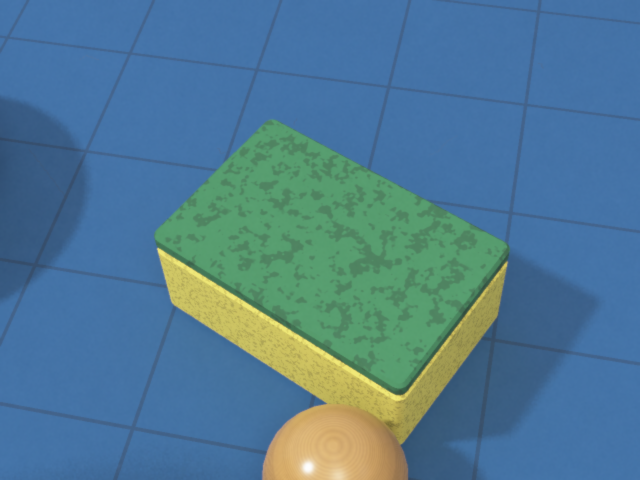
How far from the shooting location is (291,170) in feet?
1.093

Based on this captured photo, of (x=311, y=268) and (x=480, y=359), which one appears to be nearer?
(x=311, y=268)

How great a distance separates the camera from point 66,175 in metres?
0.385

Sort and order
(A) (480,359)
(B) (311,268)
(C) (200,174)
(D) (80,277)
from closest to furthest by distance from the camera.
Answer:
(B) (311,268) < (A) (480,359) < (D) (80,277) < (C) (200,174)

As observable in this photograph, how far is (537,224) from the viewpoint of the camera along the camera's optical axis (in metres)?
0.365

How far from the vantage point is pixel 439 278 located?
0.307 m

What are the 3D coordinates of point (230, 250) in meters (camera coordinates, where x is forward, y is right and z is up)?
(0.316, -0.026, -0.003)

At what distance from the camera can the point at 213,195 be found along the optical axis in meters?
0.328

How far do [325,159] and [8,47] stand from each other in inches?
6.43

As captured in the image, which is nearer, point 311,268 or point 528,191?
point 311,268

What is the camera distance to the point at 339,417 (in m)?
0.283

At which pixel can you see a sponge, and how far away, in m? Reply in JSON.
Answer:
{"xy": [333, 274], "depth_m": 0.309}

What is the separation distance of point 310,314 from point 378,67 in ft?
0.470

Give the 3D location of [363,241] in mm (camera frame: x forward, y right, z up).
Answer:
(316, 13, 0)

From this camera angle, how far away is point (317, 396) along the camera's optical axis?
327 millimetres

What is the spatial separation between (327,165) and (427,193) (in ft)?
0.179

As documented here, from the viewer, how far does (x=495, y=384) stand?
0.330 metres

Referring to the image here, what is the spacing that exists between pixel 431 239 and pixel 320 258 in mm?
33
